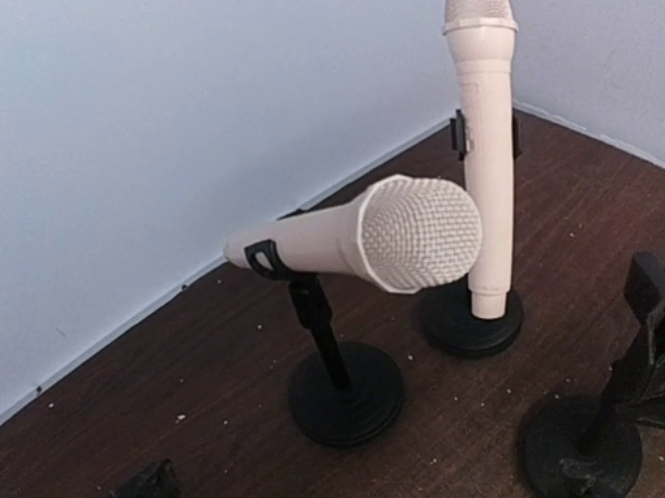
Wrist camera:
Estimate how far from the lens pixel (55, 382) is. Close to 50.8 centimetres.
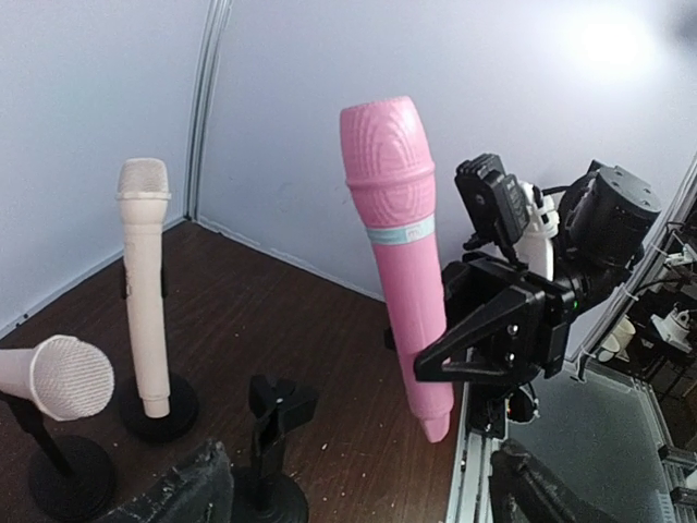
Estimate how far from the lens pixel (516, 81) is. Close to 54.6 centimetres.
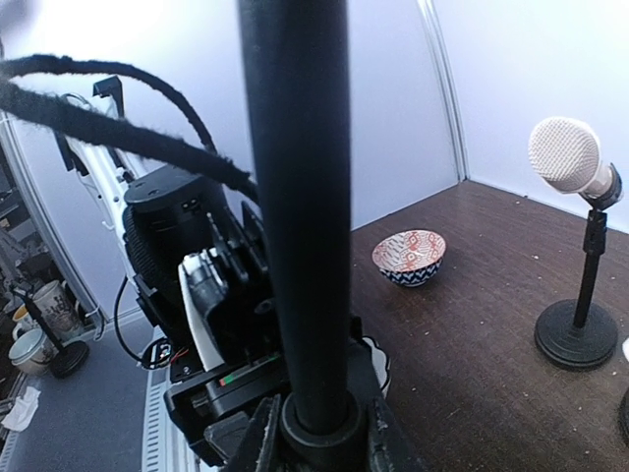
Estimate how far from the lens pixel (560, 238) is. Close to 48.2 centimetres.
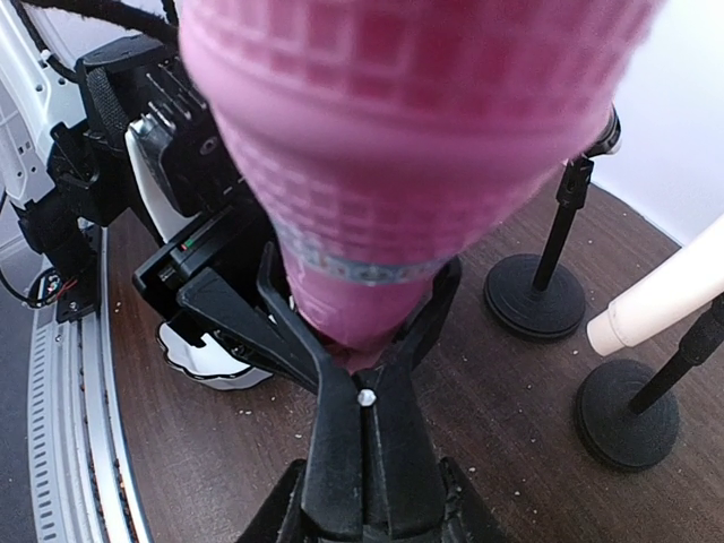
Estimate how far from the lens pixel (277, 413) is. Close to 30.8 centimetres.
